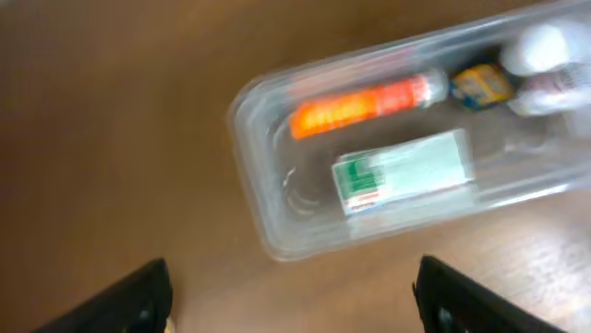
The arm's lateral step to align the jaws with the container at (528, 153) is 10in to the right.
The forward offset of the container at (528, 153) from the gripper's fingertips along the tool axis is 9in.
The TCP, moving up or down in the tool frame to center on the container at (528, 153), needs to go 2in down.
